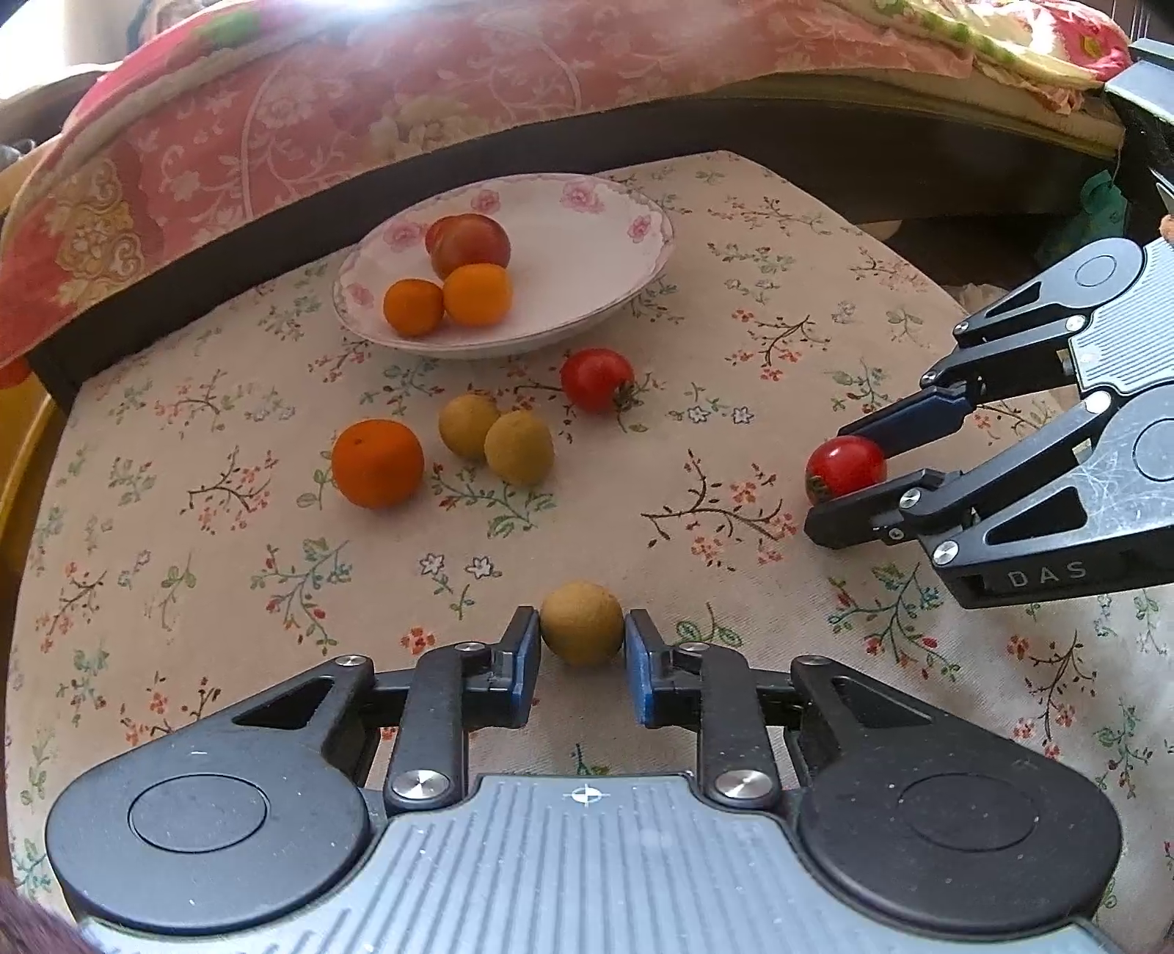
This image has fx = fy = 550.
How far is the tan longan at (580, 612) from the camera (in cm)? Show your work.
Real size ≈ 2.5 cm
Edges: (579, 580), (584, 667)
Size in pixels = √((584 - 579)² + (667 - 580)²) = 87 px
Distance = focal length × real size / size in pixels = 550 × 2.5 / 87 = 15.8 cm
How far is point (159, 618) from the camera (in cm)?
18.1
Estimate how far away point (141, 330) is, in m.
0.302
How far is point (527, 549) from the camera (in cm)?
19.6
